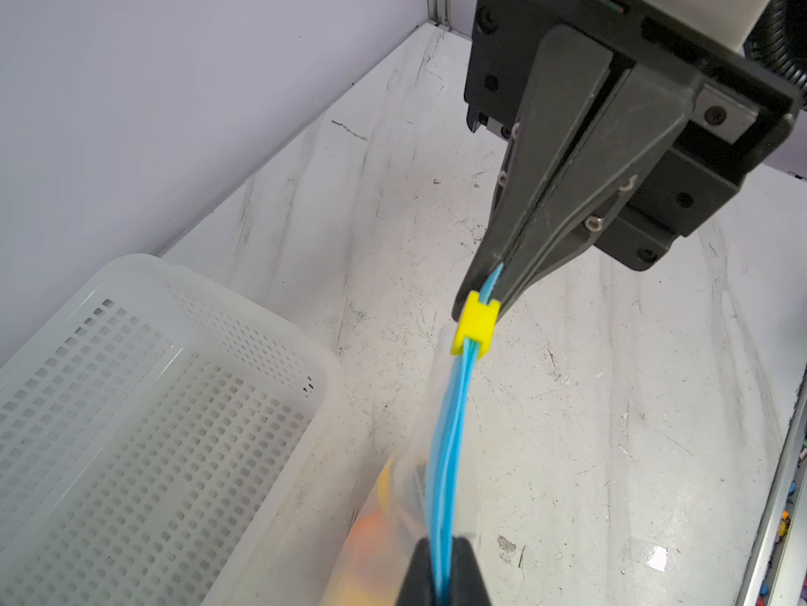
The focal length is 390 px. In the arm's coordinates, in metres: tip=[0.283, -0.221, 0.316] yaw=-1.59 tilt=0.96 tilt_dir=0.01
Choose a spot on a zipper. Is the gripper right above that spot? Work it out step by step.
Zipper: pixel (446, 431)
Spot straight below the gripper: (456, 566)
Error right in the picture ≈ 0.001 m
Error up in the picture ≈ 0.027 m
Picture right, in the arm's axes = (cos(yaw), sin(yaw)) = (cos(-1.59), sin(-1.59)) = (-0.019, -1.000)
Picture up, in the arm's axes = (-sin(yaw), cos(yaw)) = (1.000, -0.019)
Move = error right · picture right + error up · picture up = 0.001 · (-0.019, -1.000) + 0.027 · (1.000, -0.019) = (0.027, -0.002) m
Goal = tip + move = (0.283, -0.221) + (0.027, -0.002) = (0.310, -0.223) m
Distance to move = √(0.027² + (-0.002)²) = 0.027 m
Lined up (within 0.02 m)? 0.027 ≥ 0.02, so no
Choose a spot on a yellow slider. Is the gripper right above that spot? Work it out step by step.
Yellow slider: pixel (476, 323)
Spot straight below the gripper: (456, 566)
Error right in the picture ≈ 0.010 m
Error up in the picture ≈ 0.051 m
Picture right, in the arm's axes = (cos(yaw), sin(yaw)) = (cos(-1.59), sin(-1.59)) = (-0.019, -1.000)
Picture up, in the arm's axes = (-sin(yaw), cos(yaw)) = (1.000, -0.019)
Move = error right · picture right + error up · picture up = 0.010 · (-0.019, -1.000) + 0.051 · (1.000, -0.019) = (0.051, -0.011) m
Goal = tip + move = (0.283, -0.221) + (0.051, -0.011) = (0.334, -0.232) m
Distance to move = √(0.051² + (-0.011)²) = 0.052 m
Lined up (within 0.02 m)? 0.052 ≥ 0.02, so no
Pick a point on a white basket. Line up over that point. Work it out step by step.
White basket: pixel (79, 418)
Spot straight below the gripper: (456, 566)
Error right in the picture ≈ -0.356 m
Error up in the picture ≈ 0.119 m
Picture right, in the arm's axes = (cos(yaw), sin(yaw)) = (cos(-1.59), sin(-1.59)) = (-0.019, -1.000)
Picture up, in the arm's axes = (-sin(yaw), cos(yaw)) = (1.000, -0.019)
Move = error right · picture right + error up · picture up = -0.356 · (-0.019, -1.000) + 0.119 · (1.000, -0.019) = (0.126, 0.354) m
Goal = tip + move = (0.283, -0.221) + (0.126, 0.354) = (0.409, 0.133) m
Distance to move = √(0.126² + 0.354²) = 0.376 m
Lined up to begin with (within 0.02 m)? 0.376 ≥ 0.02, so no
